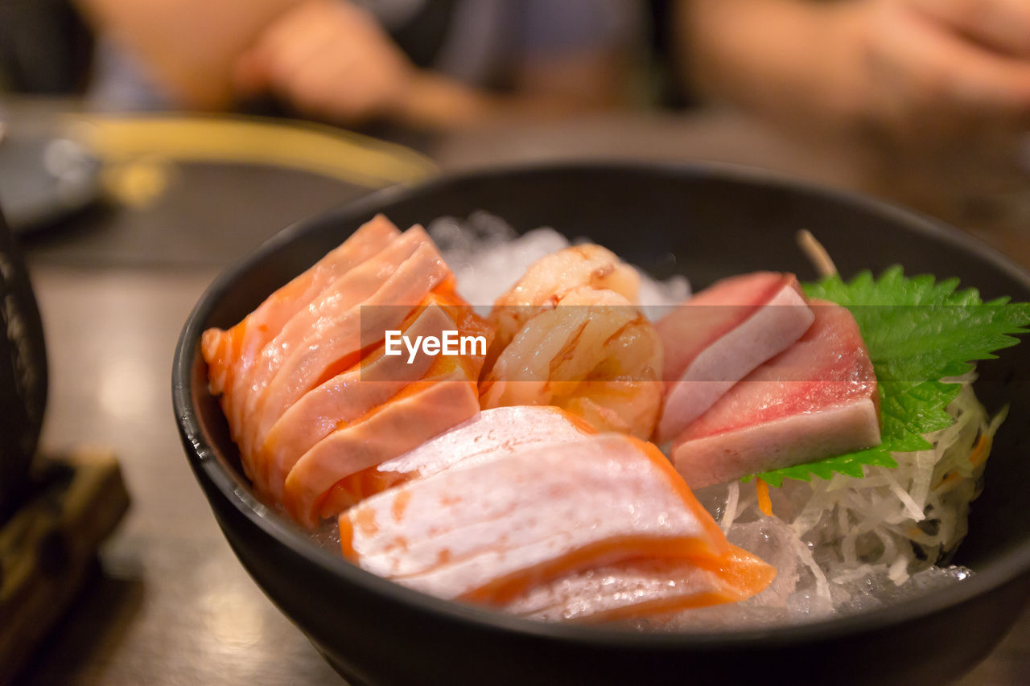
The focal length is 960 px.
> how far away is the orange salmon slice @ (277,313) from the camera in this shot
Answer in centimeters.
20.5 centimeters
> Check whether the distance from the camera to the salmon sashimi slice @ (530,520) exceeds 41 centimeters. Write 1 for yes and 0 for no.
0
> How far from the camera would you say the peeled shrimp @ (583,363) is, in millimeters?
203 millimeters
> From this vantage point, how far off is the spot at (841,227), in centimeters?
26.2 centimeters
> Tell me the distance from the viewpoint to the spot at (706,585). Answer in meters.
0.164 meters
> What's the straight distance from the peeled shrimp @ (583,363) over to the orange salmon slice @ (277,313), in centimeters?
6.6 centimeters
